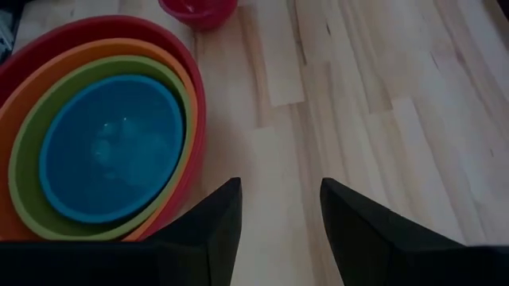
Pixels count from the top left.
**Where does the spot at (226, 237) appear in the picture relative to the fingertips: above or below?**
below

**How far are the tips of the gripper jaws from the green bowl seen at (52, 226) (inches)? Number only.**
9

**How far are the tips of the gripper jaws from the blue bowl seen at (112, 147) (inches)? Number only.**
10

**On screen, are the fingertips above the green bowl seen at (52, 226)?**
yes

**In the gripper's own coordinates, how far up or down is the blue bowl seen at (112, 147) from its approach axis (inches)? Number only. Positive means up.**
-2

